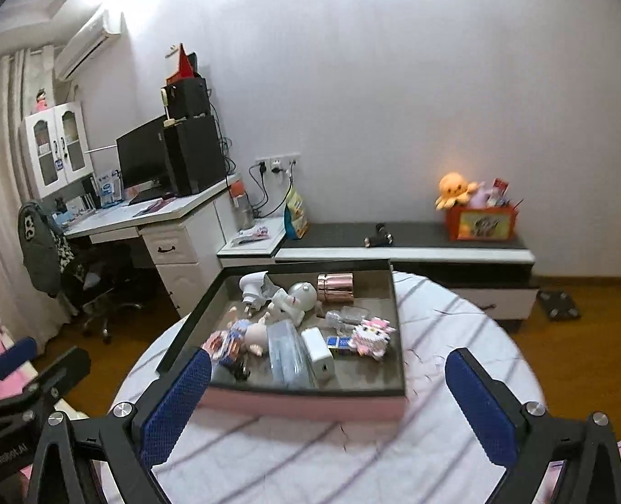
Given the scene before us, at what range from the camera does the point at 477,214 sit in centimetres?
106.6

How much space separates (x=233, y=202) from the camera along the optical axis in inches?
57.41

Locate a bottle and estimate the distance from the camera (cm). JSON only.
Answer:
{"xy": [348, 316], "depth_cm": 37.9}

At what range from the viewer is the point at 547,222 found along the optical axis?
3.750 ft

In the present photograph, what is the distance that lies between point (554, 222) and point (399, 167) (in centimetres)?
96.6

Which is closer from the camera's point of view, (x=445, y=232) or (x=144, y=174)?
(x=445, y=232)

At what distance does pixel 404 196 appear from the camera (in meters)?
1.338

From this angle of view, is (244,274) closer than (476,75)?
Yes

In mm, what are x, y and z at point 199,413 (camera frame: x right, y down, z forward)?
(-136, 189, 276)

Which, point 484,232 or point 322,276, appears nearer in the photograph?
point 322,276

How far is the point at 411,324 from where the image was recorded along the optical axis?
35.6 cm

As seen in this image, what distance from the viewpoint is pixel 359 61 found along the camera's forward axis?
1.080 meters

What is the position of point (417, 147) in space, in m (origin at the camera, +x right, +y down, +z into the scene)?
(0.503, -0.507, 1.211)

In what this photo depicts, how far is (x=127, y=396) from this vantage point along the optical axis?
29.7 cm

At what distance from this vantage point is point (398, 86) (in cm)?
109.4

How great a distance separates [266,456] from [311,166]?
133.7 centimetres

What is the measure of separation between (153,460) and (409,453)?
0.240 meters

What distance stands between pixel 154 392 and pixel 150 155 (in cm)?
172.3
